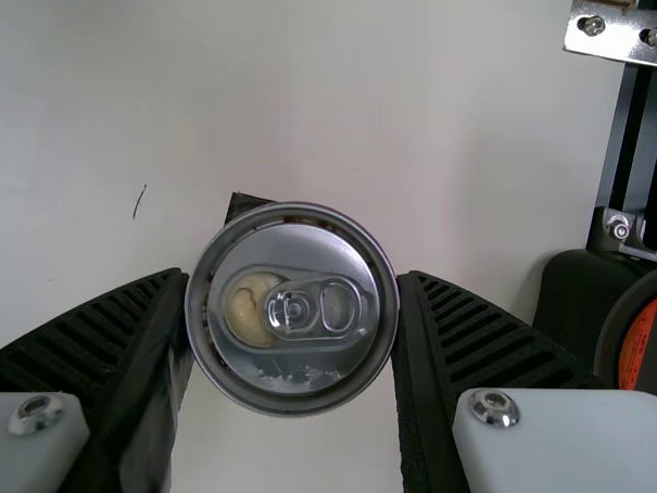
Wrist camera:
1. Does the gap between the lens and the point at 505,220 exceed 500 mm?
no
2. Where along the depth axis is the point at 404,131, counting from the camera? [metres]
0.262
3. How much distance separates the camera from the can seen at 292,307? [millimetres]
110
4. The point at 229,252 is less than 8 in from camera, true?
yes
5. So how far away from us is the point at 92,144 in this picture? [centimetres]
26.1
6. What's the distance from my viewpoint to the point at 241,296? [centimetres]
11.1
